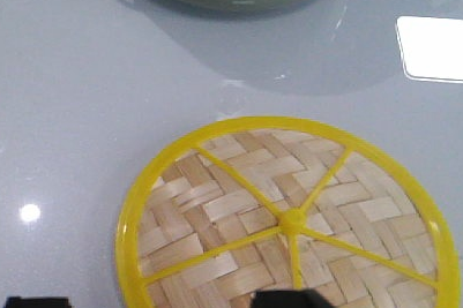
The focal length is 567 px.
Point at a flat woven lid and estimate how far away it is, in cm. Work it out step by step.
Location: (285, 251)
Edges: (122, 297), (444, 218)
Apparent size = sqrt((444 - 122)^2 + (297 - 218)^2) = 332 px
True size: about 22.2 cm
Distance from the camera = focal length * true size / apparent size = 567 * 22.2 / 332 = 37.9 cm
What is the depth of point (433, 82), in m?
0.479
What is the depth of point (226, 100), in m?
0.467
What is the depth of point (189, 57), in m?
0.493
